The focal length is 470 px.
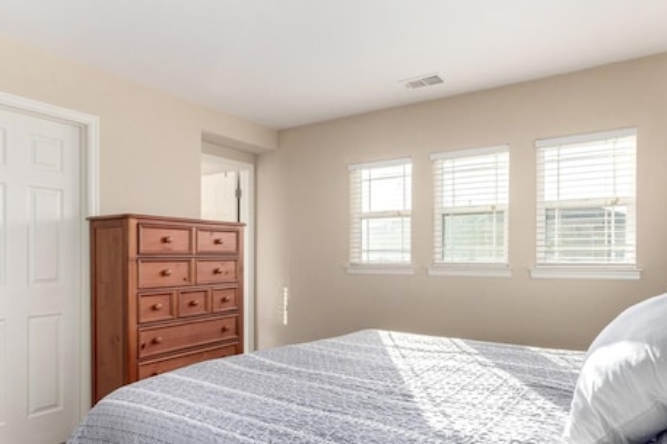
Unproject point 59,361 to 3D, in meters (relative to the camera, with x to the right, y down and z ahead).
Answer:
(-1.87, 0.96, 3.30)

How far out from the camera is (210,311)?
11.7 ft

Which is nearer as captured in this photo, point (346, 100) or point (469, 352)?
point (469, 352)

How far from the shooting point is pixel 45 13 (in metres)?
2.79

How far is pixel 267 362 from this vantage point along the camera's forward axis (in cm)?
195

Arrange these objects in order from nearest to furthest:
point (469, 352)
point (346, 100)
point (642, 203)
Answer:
point (469, 352)
point (642, 203)
point (346, 100)

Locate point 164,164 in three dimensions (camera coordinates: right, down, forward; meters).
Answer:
(-1.39, -0.47, 4.00)

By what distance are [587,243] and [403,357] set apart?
7.05 ft

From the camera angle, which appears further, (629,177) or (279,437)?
(629,177)

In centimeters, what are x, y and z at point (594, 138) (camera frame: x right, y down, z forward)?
(190, -61, 336)

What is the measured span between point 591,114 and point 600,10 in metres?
0.95

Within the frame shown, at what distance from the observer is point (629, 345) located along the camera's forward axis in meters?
0.98

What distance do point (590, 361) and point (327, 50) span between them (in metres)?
2.64

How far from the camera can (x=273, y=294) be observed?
16.8 feet

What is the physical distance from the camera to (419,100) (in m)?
4.16

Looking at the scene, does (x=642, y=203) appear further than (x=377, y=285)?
No

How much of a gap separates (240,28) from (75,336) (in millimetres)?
2388

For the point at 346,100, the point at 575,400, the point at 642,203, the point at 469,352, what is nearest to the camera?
the point at 575,400

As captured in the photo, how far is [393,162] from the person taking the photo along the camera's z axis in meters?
4.38

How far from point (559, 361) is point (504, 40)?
207 centimetres

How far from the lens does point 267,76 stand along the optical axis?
12.0 feet

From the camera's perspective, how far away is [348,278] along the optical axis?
4569 millimetres

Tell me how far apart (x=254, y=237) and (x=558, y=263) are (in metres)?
3.12
